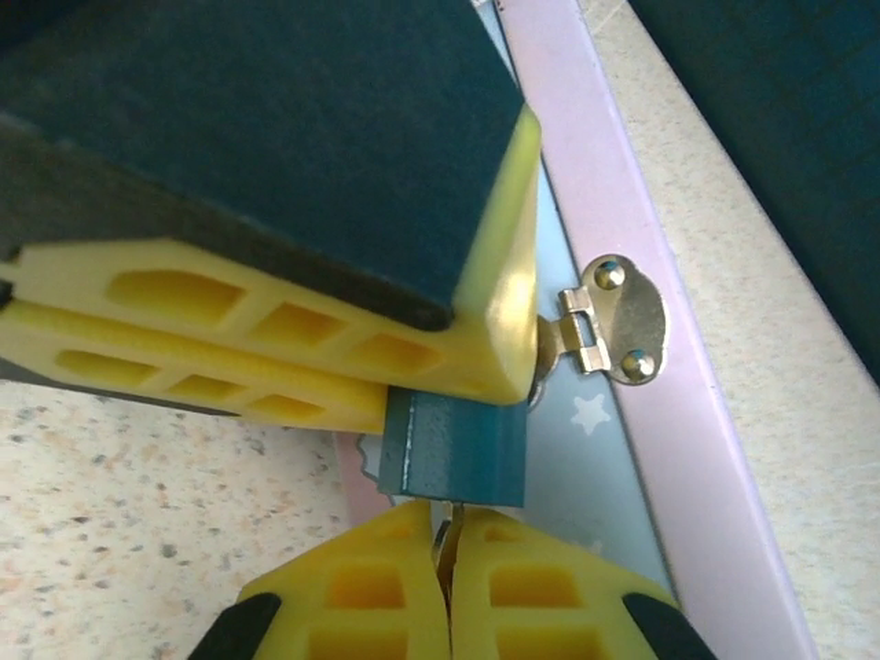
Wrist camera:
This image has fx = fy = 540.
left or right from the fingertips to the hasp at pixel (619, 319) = right
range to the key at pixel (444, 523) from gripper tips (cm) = 1.1
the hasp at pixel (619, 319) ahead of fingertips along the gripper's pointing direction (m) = 0.021
